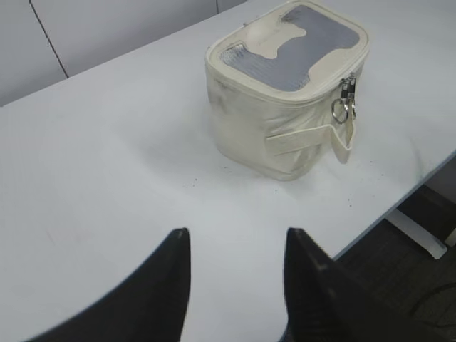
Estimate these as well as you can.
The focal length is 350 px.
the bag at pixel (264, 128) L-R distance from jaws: Right 3.7 cm
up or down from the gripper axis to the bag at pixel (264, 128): Down
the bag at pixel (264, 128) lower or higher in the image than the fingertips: Higher
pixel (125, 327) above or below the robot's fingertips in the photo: Below
